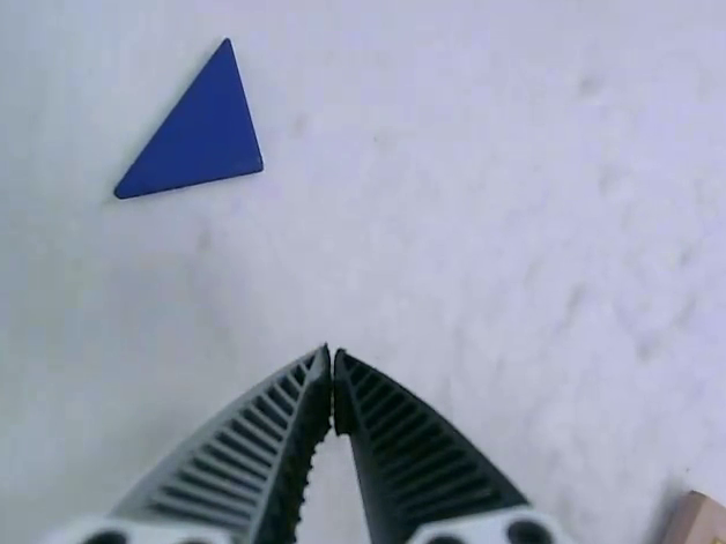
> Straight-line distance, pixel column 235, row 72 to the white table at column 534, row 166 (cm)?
Roughly 11.2 cm in a straight line.
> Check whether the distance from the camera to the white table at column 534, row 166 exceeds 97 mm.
Yes.
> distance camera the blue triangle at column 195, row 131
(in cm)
Close to 17.2 cm.
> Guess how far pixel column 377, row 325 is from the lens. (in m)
Pixel column 377, row 325 sits about 0.177 m away.
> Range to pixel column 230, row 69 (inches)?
Estimated at 7.0 in.
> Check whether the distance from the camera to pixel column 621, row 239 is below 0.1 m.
No.
